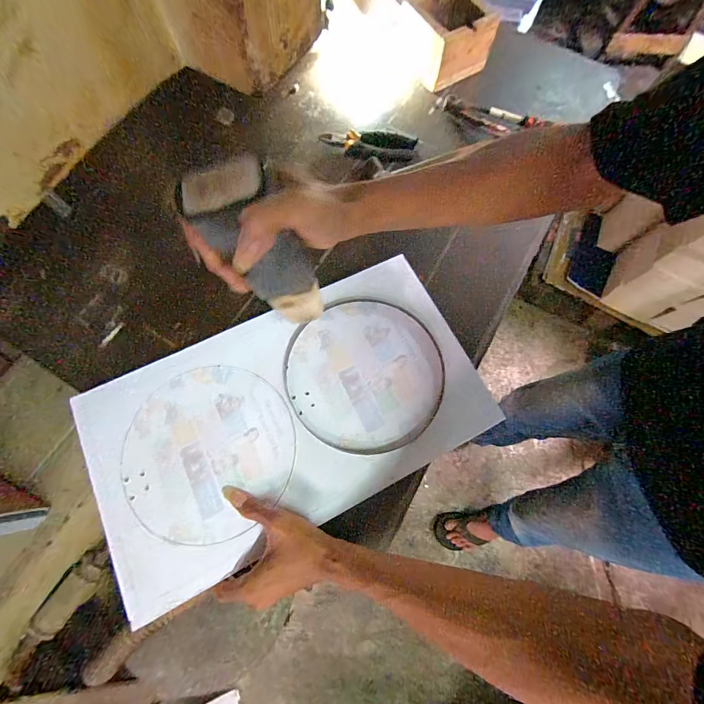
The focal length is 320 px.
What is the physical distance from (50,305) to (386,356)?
16.87 inches

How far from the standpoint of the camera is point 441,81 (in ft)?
1.92

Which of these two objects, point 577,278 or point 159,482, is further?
point 577,278

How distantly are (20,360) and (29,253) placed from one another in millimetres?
131

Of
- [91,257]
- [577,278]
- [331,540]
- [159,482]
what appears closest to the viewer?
[331,540]

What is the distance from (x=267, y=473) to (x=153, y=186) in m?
0.37

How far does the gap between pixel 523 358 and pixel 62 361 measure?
1.35m

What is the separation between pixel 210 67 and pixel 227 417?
373 millimetres

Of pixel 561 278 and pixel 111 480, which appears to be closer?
pixel 111 480

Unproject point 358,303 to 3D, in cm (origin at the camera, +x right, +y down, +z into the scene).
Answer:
(0.9, -6.5, 43.7)

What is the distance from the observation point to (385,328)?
0.43m

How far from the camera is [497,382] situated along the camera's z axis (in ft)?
4.15

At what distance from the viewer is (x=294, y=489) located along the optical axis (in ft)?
1.19

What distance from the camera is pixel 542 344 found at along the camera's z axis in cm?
126.3

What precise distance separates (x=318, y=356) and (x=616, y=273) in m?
1.20

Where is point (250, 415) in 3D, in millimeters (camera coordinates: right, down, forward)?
(-123, 77, 390)

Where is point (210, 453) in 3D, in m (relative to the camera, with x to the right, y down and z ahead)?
(-0.165, 0.118, 0.378)

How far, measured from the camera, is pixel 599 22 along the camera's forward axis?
1.69 meters

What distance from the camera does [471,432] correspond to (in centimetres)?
125.4

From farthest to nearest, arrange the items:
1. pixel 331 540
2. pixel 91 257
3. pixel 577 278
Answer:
pixel 577 278 > pixel 91 257 > pixel 331 540

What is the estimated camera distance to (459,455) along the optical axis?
3.938 feet

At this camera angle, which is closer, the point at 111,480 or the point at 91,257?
the point at 111,480

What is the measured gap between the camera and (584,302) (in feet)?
3.93
